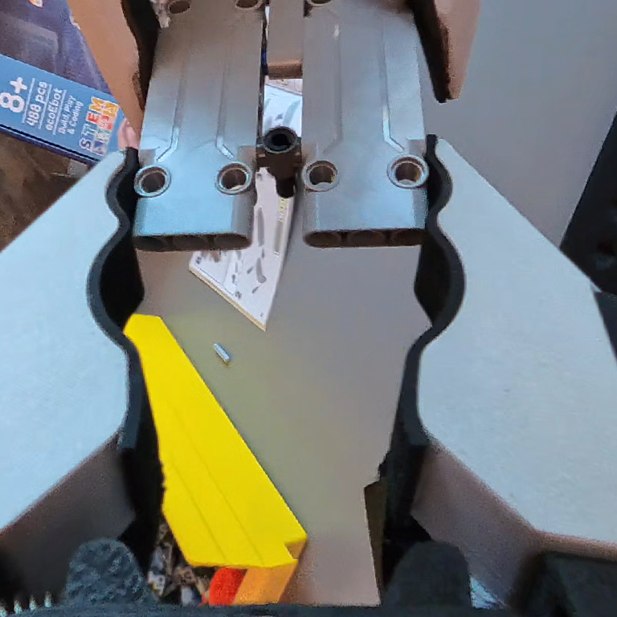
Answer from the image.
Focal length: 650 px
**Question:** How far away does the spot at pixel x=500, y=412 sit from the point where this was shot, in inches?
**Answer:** Approximately 3.1 inches.

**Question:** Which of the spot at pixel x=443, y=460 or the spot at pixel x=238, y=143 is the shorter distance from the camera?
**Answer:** The spot at pixel x=443, y=460 is nearer.

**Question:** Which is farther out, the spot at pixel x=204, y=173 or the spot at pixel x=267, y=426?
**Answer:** I'd go with the spot at pixel x=267, y=426.

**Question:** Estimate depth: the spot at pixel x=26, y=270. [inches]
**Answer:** The camera is 3.7 inches from the spot at pixel x=26, y=270.

